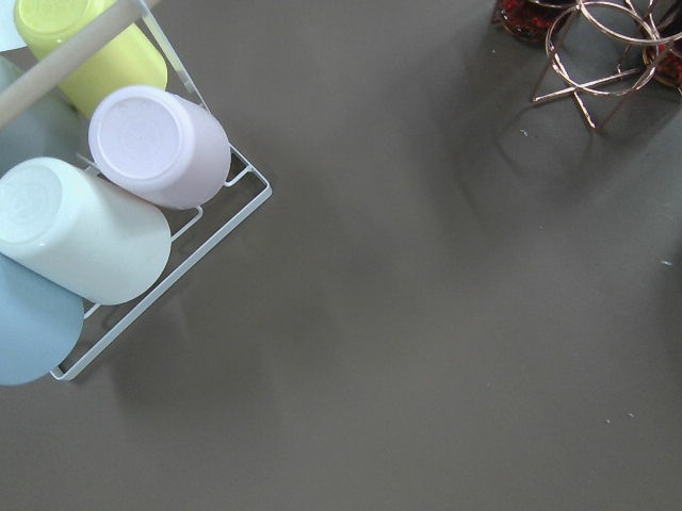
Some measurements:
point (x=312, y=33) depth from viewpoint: 18.7 in
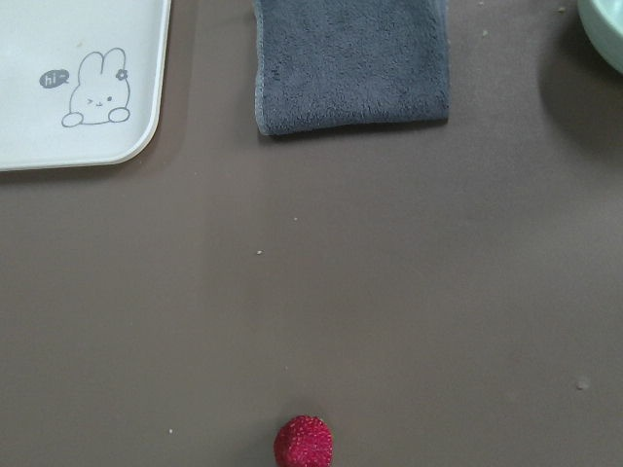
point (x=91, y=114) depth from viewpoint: 13.5 in
